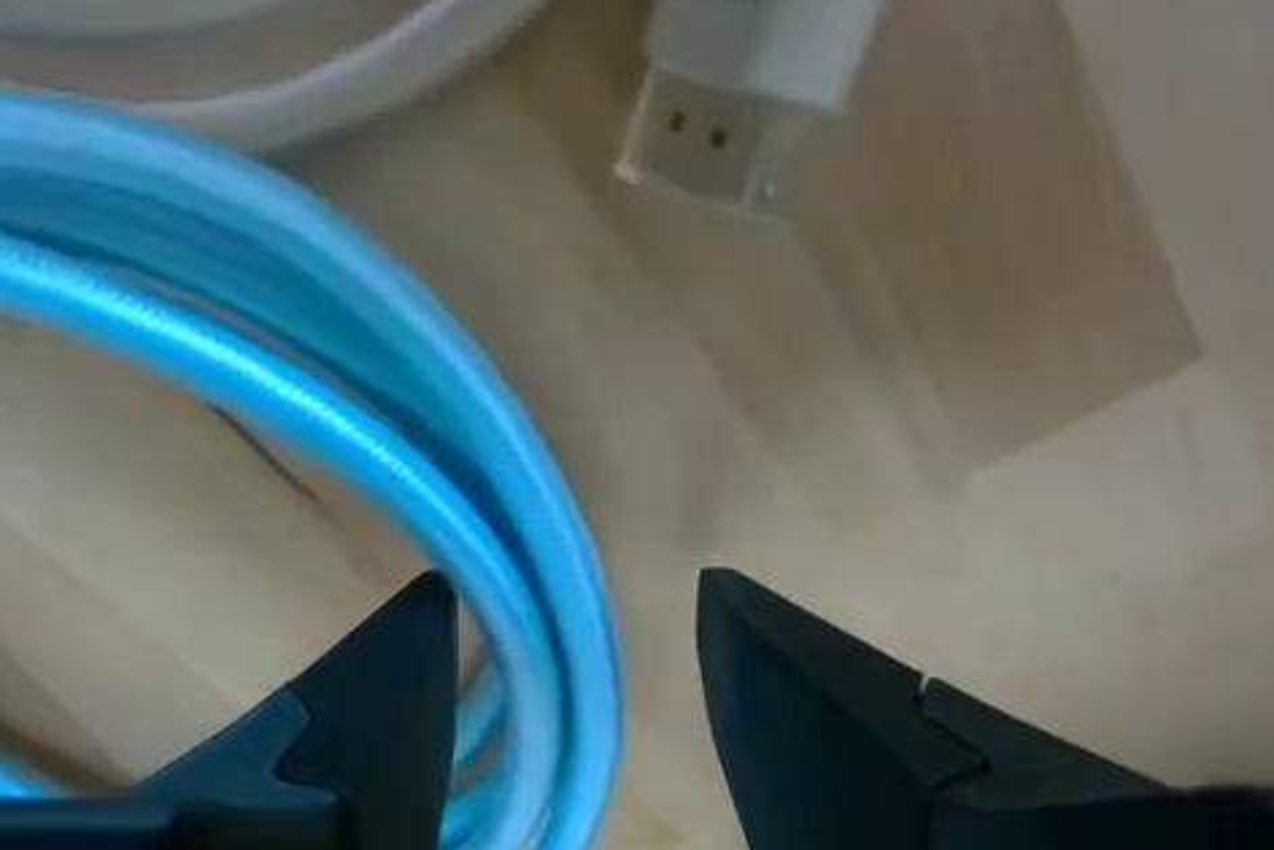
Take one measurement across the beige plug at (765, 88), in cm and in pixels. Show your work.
Physical size ≈ 1.9 cm
Edge pixels: (647, 62), (842, 106)
Size in pixels = √((842 − 647)² + (106 − 62)²) = 200 px
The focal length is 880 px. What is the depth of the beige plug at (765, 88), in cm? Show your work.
Distance = focal length × physical size ÷ size in pixels = 880 × 1.9 ÷ 200 = 8.4 cm
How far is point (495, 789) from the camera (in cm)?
12.1
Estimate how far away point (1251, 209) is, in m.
0.09
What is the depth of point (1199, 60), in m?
0.08
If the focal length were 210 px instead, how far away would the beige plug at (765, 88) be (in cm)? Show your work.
Distance = focal length × physical size ÷ size in pixels = 210 × 1.9 ÷ 200 = 2.0 cm
